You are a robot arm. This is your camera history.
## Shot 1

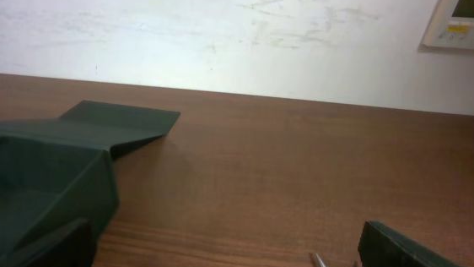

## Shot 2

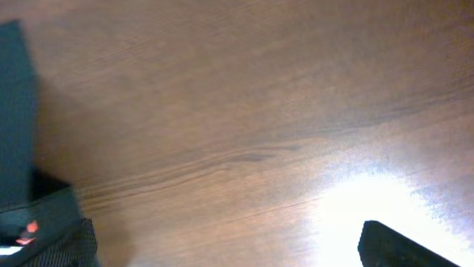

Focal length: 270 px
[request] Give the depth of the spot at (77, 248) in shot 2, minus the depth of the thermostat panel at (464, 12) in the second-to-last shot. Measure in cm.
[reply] -42.3 centimeters.
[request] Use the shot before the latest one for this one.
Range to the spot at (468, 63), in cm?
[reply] 56.3 centimeters.
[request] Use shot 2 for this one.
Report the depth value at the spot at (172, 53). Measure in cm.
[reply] 36.1 centimeters.
